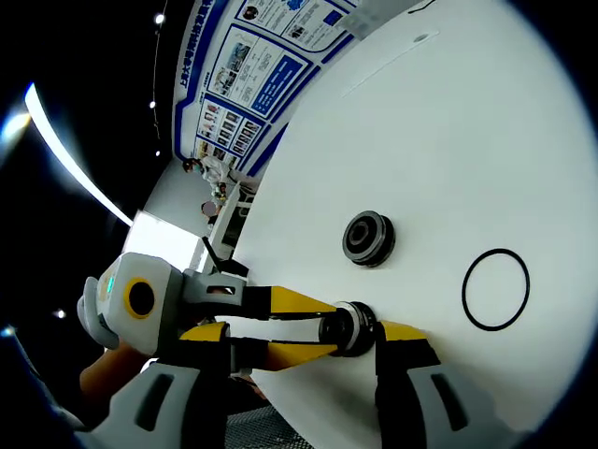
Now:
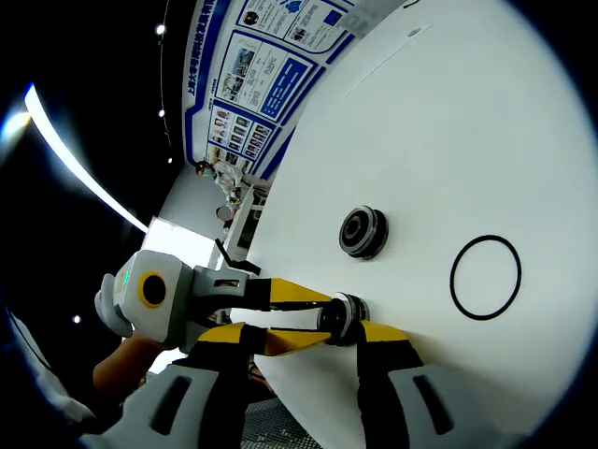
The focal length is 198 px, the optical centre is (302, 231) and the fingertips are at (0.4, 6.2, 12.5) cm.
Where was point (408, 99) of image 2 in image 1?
[415, 104]
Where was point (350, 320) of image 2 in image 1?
[358, 330]
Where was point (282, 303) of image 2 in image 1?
[284, 314]
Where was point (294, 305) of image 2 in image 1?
[296, 315]
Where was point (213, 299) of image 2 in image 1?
[206, 307]
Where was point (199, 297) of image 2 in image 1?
[190, 304]
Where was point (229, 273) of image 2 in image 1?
[223, 279]
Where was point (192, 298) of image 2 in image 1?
[183, 305]
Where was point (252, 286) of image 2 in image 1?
[250, 294]
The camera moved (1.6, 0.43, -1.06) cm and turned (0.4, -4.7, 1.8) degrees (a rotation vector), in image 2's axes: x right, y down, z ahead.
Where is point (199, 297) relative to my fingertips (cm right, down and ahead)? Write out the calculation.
Same point in image 1: (190, 304)
Lens distortion: noticeable, but triangulation still works here
With the camera's turn undone = (190, 304) rotated by (-0.4, 4.7, -1.8) degrees = (213, 306)
Disparity in x = 213 - 199 = 14 px
Pixels from centre = 213 - 302 = -89 px
Depth = (focal length * move right - pixels from centre * move ahead) / disparity = (198 * 1.6 - (-89) * (-1.06)) / 14 = (316.8 - 94.34) / 14 = 222.46 / 14 = 15.9 cm
Right of the camera ~ -9.6 cm
Down from the camera ~ 6.1 cm
From the fingertips = (right, down, depth) - fingertips = (-9.6, 6.1, 15.9) - (0.4, 6.2, 12.5) = (-10.0, -0.1, 3.4) cm
Would the fingertips close on that exact spot? no
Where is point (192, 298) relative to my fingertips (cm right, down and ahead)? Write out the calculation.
Same point in image 1: (183, 305)
Lens distortion: too large to triangulate
Depth ~ 15.0 cm
Right of the camera ~ -9.8 cm
Down from the camera ~ 6.0 cm
From the fingertips = (right, down, depth) - fingertips = (-9.8, 6.0, 15.0) - (0.4, 6.2, 12.5) = (-10.2, -0.2, 2.5) cm
Would the fingertips close on that exact spot? no
